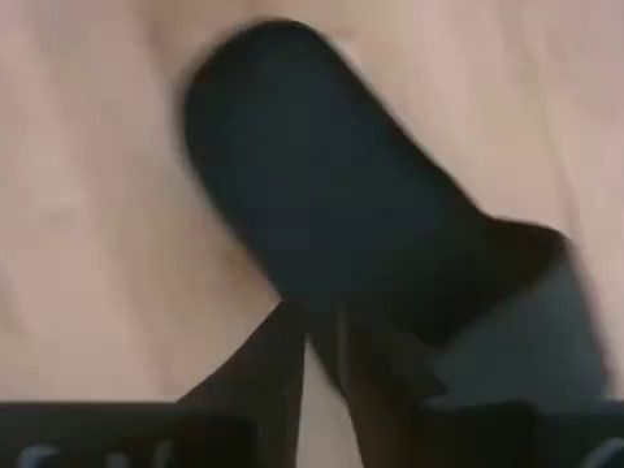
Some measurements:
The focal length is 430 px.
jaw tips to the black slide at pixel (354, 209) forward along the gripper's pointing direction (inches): 3.0
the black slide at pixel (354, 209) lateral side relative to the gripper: right
